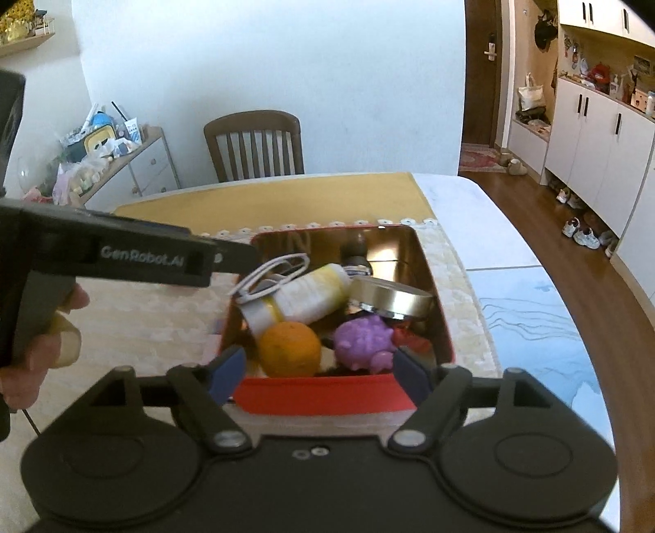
**Question:** Along the viewing direction, how far away is point (477, 331) (cm)?
**Answer:** 28.8 centimeters

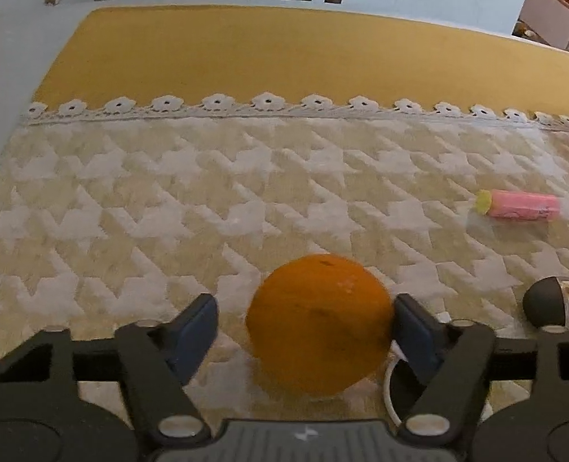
**Question:** Along the viewing direction, how far away is point (153, 32) (cm)?
**Answer:** 34.0 centimeters

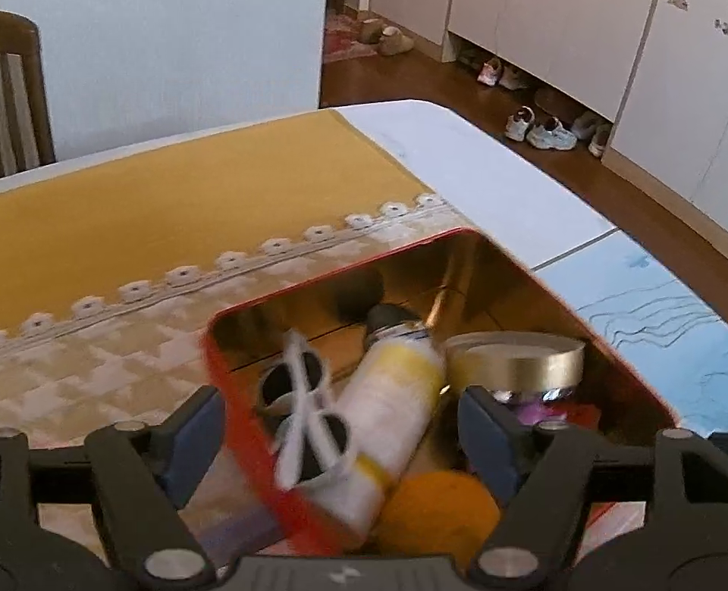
**Question:** Along the viewing direction, how far away is point (468, 114) (cm)?
**Answer:** 226.8 centimeters

